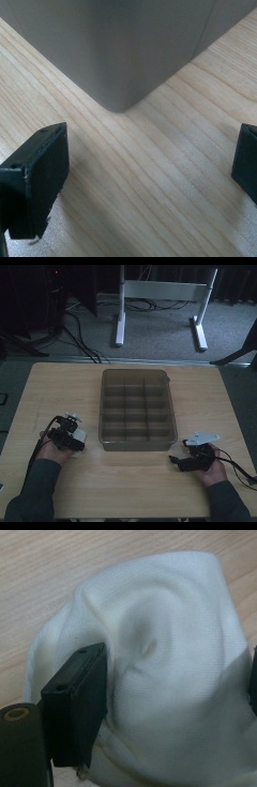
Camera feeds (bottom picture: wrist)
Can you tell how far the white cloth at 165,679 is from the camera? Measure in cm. Roughly 9.1 cm.
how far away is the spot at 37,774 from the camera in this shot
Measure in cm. 5.0 cm, roughly.
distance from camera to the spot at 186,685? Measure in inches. That's 3.6 in.
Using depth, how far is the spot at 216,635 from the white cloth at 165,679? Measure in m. Close to 0.025 m.
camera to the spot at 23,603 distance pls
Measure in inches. It's roughly 4.8 in from the lens.
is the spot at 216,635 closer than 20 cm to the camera Yes
